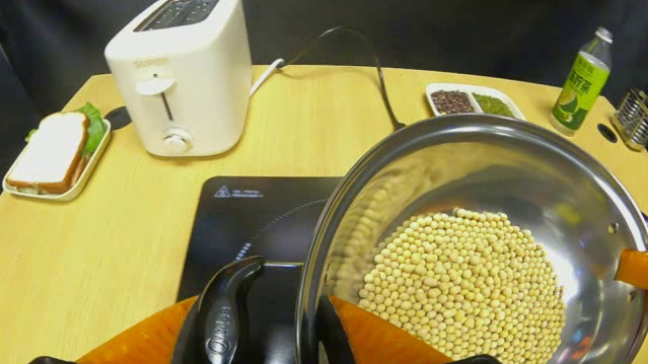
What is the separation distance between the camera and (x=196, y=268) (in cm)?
21.0

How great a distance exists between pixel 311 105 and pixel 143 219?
0.866 ft

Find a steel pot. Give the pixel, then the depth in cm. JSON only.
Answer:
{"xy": [540, 168], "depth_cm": 20.2}

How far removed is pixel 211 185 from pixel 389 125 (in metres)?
0.24

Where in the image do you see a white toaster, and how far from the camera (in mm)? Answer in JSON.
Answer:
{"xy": [180, 72], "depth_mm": 241}

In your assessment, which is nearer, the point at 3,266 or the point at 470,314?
the point at 470,314

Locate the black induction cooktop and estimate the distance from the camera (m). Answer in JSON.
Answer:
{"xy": [256, 209], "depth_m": 0.246}

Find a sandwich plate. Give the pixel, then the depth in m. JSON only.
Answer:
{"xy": [58, 149], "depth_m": 0.268}

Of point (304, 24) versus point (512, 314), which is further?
point (304, 24)

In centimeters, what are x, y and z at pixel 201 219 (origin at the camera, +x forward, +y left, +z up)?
(23.7, 9.4, -3.4)

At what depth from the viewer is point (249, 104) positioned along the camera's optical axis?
412 mm

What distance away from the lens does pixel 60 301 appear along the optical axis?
20.2 cm

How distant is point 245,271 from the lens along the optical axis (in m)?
0.13

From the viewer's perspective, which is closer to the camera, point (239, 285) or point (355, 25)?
point (239, 285)

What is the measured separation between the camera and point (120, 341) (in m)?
0.08

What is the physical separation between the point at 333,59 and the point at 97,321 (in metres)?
0.56

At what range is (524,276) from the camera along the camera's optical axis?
195mm

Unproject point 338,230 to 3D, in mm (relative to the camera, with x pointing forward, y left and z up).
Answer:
(145, -7, -25)

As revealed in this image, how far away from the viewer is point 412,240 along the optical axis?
0.21m

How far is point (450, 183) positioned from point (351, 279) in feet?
0.33

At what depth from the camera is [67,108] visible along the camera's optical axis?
1.229ft
